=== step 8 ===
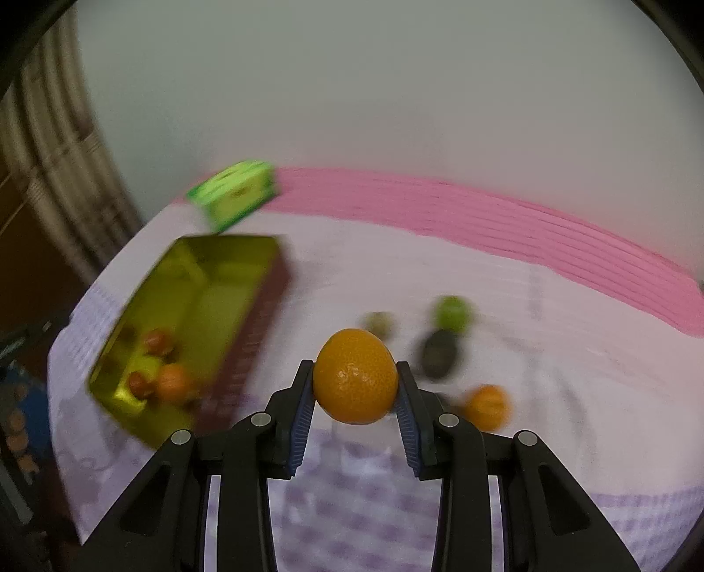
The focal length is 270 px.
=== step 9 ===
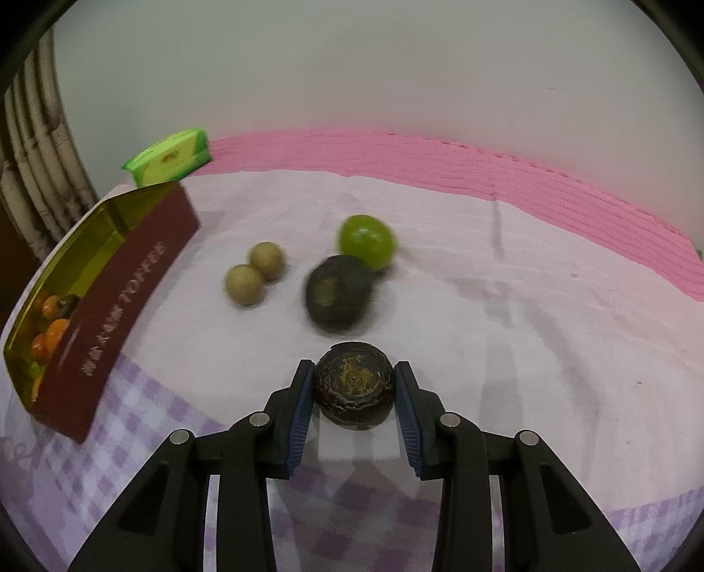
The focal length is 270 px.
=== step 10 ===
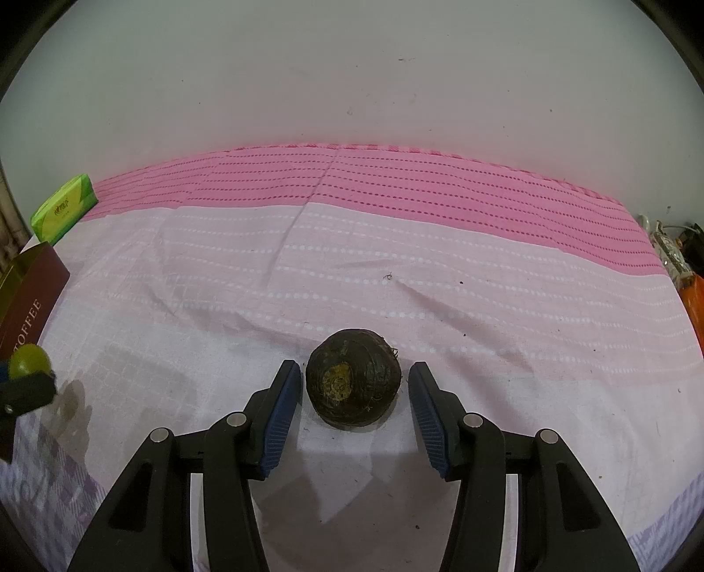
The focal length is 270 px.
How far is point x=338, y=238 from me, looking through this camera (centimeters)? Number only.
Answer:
18.1
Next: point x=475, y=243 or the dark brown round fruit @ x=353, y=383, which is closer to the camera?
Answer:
dark brown round fruit @ x=353, y=383
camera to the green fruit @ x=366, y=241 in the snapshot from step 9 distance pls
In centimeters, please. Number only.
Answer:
14.8
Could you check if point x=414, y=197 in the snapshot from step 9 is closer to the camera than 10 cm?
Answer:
no
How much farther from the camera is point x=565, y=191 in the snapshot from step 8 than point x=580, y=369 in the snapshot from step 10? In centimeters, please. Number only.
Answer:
18.2
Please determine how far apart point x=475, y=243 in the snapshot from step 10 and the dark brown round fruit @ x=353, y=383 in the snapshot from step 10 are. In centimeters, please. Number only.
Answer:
14.6
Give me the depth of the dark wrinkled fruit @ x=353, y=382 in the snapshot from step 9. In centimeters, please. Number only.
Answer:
10.3
